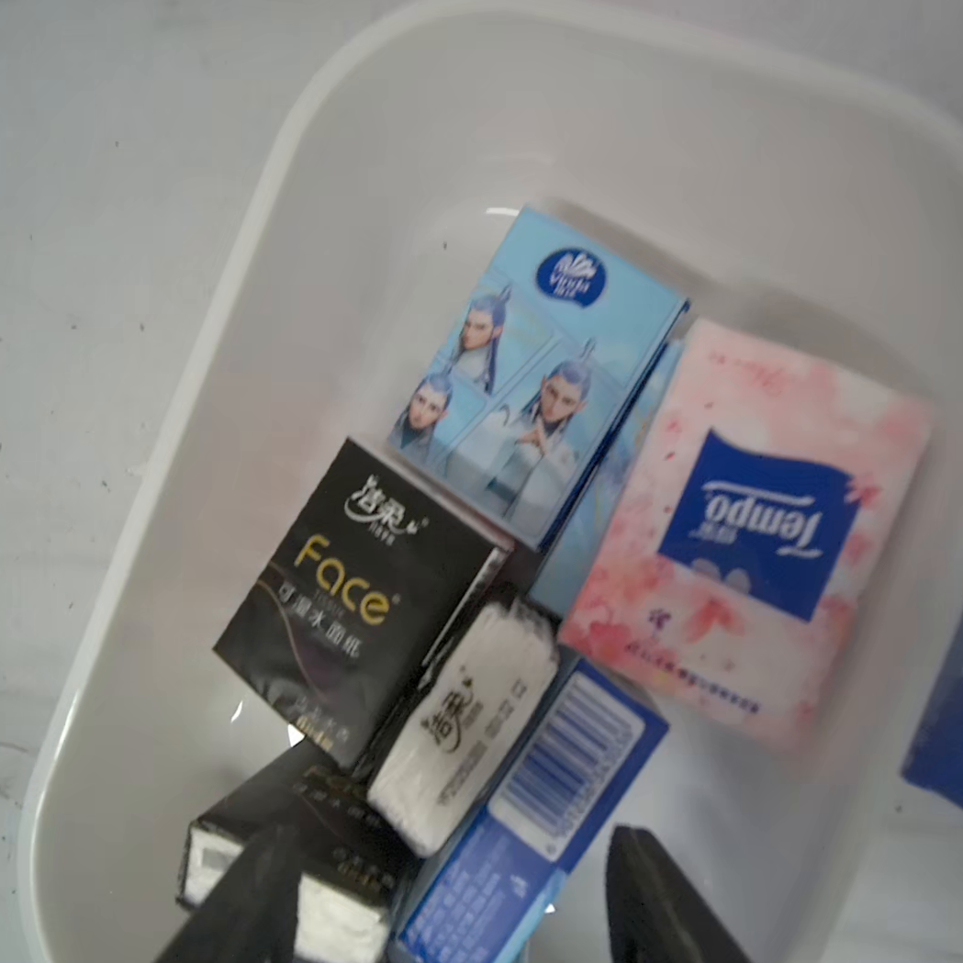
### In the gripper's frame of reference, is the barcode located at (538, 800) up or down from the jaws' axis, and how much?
Down 2.4 cm

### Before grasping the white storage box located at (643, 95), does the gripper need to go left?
No

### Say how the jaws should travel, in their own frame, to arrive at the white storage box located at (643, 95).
Right 4.2 cm, then up 10.5 cm, then forward 10.3 cm

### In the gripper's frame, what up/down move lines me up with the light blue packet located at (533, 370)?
Up 4.7 cm

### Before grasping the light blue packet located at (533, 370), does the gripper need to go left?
No

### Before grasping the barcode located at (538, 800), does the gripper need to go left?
No

